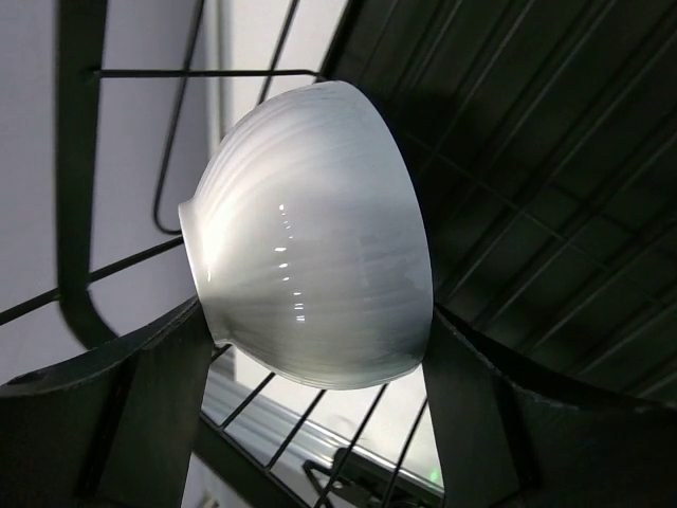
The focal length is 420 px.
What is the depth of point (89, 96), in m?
0.127
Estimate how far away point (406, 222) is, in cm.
11.5
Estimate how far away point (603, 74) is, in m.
0.192
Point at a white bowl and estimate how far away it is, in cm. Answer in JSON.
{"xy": [307, 242], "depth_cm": 11.2}
